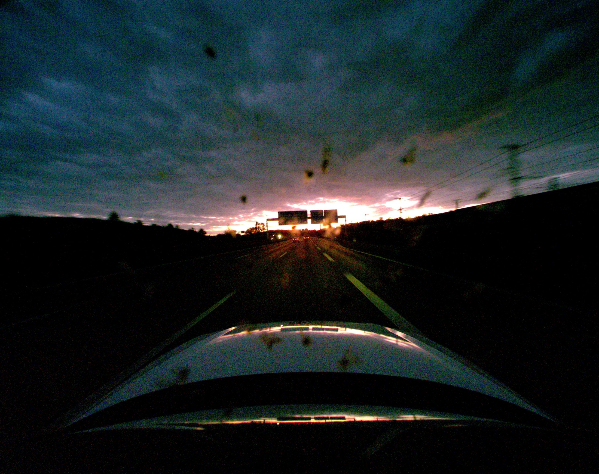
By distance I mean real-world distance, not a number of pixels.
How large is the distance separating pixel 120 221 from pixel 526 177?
82771 millimetres

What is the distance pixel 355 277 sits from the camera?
8.34m

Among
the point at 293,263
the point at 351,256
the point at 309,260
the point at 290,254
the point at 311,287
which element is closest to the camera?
the point at 311,287

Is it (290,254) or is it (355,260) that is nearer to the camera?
(355,260)

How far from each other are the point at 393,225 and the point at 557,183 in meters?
25.9

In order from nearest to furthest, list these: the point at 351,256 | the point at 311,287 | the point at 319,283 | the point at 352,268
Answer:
the point at 311,287
the point at 319,283
the point at 352,268
the point at 351,256

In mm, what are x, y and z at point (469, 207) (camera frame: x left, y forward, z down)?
(-21433, 29001, -3643)

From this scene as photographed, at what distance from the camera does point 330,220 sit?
6864 cm

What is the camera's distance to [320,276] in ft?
28.8

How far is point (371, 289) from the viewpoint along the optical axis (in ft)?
21.1

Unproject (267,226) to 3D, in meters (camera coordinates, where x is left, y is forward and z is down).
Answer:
(11.29, 69.04, -2.97)

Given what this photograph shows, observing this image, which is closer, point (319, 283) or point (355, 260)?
point (319, 283)

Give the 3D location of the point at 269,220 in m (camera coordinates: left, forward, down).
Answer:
(10.50, 69.23, -4.53)

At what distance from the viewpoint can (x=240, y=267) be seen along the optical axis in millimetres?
12119

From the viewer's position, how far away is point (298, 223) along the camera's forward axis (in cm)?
6866

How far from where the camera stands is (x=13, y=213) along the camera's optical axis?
37.1 m

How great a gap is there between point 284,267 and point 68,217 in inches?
2261

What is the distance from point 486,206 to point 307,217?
4710 cm

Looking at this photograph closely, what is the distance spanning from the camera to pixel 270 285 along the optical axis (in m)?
7.33

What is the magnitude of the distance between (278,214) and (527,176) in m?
53.9

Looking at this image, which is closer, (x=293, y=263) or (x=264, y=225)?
(x=293, y=263)

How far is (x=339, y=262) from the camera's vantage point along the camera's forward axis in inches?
529

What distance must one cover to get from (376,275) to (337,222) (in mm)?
60567
